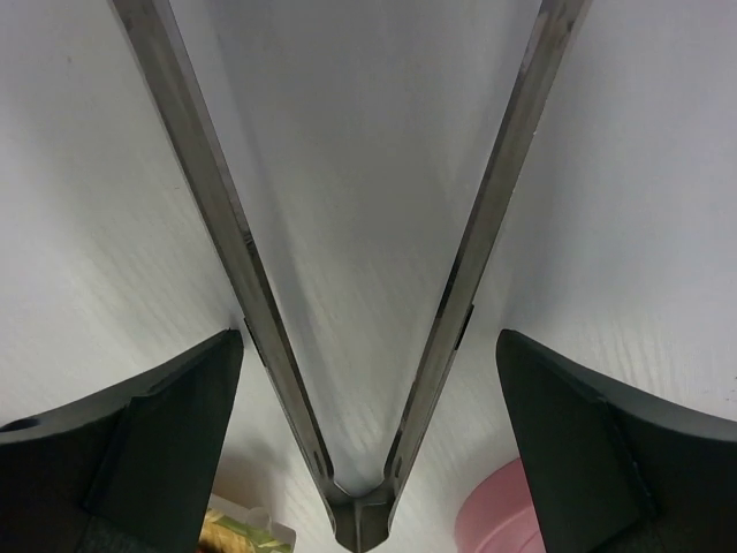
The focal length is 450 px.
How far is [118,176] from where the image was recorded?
0.121 metres

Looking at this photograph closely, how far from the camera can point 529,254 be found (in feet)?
0.448

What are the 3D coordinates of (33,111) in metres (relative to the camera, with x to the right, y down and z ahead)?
(-0.086, -0.043, 0.112)

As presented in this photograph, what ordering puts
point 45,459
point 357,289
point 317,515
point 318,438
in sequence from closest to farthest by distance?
point 45,459 → point 357,289 → point 318,438 → point 317,515

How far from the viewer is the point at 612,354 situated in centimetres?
15.8

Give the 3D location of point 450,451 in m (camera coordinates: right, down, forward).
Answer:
(0.031, 0.068, 0.181)

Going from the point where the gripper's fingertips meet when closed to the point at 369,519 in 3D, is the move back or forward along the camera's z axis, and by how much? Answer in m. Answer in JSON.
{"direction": "forward", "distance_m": 0.044}

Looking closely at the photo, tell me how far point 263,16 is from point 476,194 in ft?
0.228

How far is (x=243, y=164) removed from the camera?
0.120 metres

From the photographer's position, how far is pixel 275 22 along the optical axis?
10.4cm

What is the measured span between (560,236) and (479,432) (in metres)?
0.085

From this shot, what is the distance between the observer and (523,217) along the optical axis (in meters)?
0.130

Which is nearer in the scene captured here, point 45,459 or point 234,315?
point 45,459

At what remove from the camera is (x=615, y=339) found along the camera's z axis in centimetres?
15.4

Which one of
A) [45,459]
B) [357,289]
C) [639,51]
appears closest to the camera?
[45,459]

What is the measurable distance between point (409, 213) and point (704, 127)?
0.082 m

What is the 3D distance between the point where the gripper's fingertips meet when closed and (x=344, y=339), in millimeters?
8

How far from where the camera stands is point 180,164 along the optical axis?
4.72 inches

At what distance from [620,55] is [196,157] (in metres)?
0.110

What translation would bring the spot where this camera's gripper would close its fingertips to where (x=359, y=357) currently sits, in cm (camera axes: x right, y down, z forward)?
(-0.3, 0.7, 0.6)

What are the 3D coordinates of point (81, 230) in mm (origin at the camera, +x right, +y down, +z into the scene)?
(-84, -15, 129)

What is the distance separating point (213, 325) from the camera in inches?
5.77

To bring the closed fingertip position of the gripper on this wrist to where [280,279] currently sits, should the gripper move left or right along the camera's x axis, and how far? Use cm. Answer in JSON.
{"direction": "left", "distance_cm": 2.7}

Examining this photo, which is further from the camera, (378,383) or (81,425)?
(378,383)

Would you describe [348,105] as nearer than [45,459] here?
No

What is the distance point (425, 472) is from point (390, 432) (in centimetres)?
3.0

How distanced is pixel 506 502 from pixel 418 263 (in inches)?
4.39
